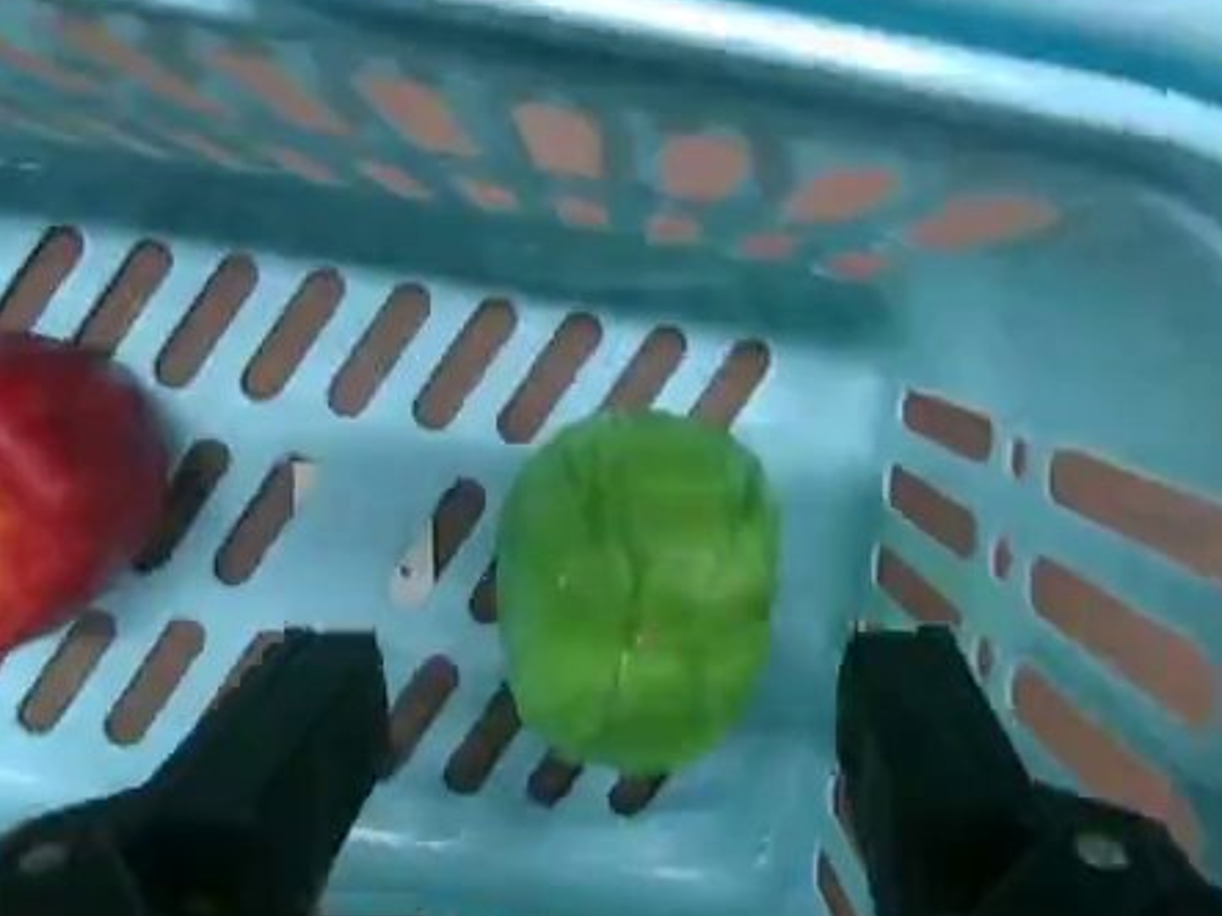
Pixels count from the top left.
Planning a pinch grasp: is the green apple narrower than the 3 inches finger gap?
yep
depth of the green apple
(in inches) Number only.
8.1
